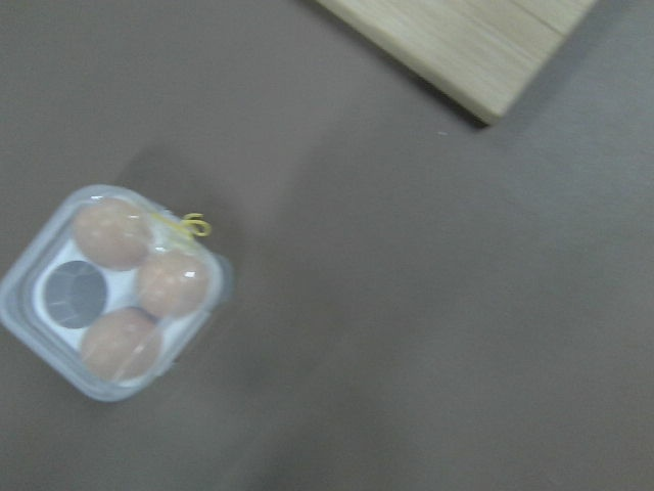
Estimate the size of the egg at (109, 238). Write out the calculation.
True size ~ 4.1 cm
Endpoints: (97, 263), (127, 203)
Apparent size = sqrt((127 - 97)**2 + (263 - 203)**2) = 67 px
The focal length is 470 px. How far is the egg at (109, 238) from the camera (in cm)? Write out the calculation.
Depth = focal length * true size / apparent size = 470 * 4.1 / 67 = 28.8 cm
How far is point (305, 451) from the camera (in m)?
0.308
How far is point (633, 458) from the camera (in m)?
0.288
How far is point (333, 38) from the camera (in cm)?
32.0
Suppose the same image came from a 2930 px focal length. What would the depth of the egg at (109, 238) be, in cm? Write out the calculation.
Depth = focal length * true size / apparent size = 2930 * 4.1 / 67 = 179.3 cm
